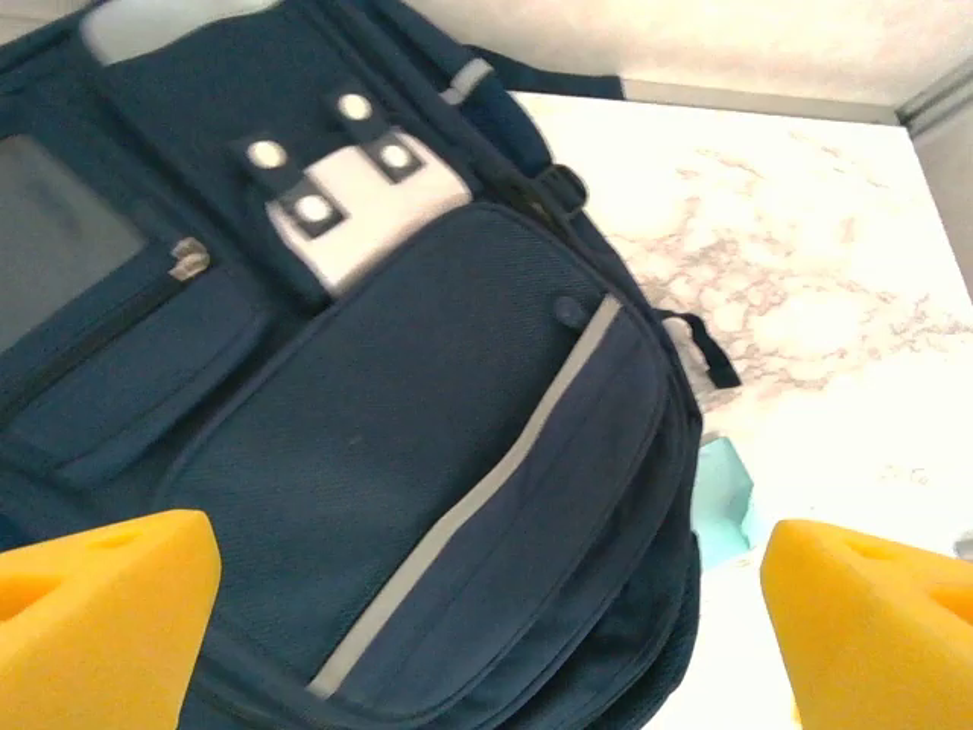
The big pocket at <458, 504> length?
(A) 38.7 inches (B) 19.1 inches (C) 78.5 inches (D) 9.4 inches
(D) 9.4 inches
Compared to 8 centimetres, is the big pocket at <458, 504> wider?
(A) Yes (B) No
(A) Yes
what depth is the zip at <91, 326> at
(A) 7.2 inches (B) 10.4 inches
(B) 10.4 inches
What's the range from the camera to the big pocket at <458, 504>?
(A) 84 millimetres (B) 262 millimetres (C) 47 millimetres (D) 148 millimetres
(B) 262 millimetres
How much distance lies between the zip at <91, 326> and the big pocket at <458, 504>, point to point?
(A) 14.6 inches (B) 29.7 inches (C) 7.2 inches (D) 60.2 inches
(C) 7.2 inches
